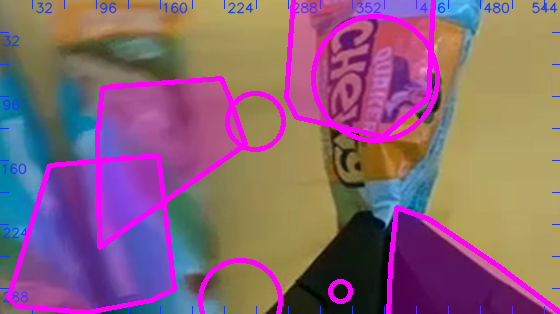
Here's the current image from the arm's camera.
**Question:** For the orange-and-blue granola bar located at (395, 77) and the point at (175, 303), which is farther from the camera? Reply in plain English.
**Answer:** The point at (175, 303).

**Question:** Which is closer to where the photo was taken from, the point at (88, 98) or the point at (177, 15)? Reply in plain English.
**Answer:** The point at (88, 98) is closest.

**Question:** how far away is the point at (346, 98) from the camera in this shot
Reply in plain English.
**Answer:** 4.3 inches.

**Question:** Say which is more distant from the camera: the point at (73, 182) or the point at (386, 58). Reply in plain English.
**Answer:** I'd go with the point at (73, 182).

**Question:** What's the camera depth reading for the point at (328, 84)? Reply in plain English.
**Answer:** Approximately 4.5 inches.

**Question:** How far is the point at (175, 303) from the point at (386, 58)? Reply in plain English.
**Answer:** The distance is about 3.2 inches.

